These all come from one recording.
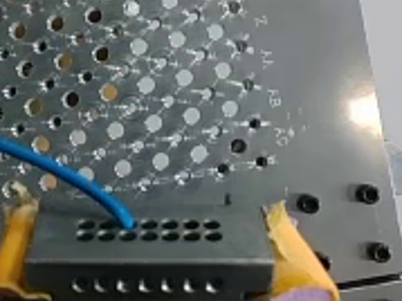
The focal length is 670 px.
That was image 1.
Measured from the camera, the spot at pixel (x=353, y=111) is 35 cm away.
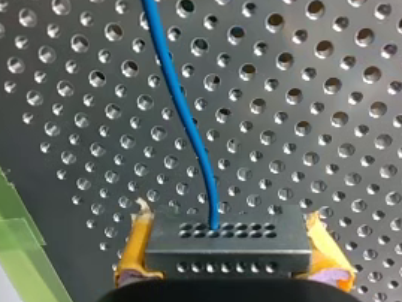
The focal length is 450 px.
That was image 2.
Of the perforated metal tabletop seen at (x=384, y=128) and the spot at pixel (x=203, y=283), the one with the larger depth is the perforated metal tabletop seen at (x=384, y=128).
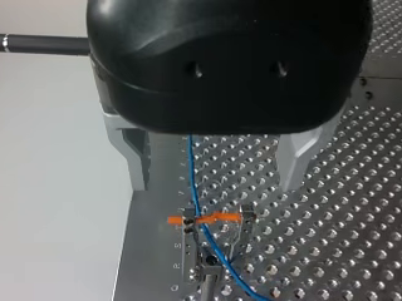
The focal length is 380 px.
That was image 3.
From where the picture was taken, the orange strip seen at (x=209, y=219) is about 17 cm away.
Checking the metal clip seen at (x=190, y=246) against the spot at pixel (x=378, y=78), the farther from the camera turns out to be the spot at pixel (x=378, y=78).
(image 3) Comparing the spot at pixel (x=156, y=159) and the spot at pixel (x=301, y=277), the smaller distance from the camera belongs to the spot at pixel (x=301, y=277).
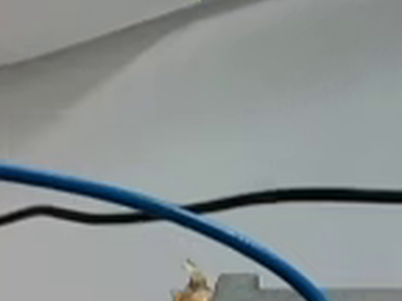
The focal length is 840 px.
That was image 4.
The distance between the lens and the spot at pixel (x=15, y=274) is 117 cm.
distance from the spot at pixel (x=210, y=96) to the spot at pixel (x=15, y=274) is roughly 38 cm
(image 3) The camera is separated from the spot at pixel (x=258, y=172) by 41 cm.
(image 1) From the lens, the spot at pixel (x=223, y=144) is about 35 cm away.
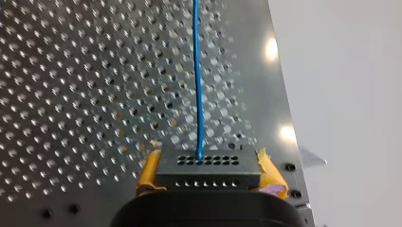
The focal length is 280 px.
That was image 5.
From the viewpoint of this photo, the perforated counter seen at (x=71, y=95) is 32 cm away.
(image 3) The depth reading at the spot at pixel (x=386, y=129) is 47 cm.
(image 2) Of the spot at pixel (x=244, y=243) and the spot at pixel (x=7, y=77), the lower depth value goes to the spot at pixel (x=244, y=243).
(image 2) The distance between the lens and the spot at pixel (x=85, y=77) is 25 cm.
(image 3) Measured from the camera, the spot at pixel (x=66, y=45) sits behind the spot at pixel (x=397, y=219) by 25 cm.
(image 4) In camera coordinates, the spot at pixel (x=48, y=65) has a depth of 129 cm.
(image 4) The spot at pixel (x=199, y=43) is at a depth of 133 cm.
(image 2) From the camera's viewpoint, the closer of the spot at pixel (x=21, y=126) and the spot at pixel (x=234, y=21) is the spot at pixel (x=234, y=21).
